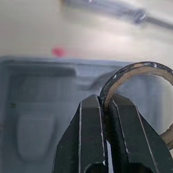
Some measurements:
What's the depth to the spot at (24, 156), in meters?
Approximately 0.148 meters.
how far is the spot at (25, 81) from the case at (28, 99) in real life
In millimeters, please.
Somewhere around 14 millimeters.
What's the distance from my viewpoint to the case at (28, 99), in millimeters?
It's about 154 millimeters away.
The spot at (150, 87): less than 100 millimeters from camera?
No
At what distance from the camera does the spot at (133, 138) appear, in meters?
Roughly 0.064 meters.
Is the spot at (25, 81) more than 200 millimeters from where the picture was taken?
No
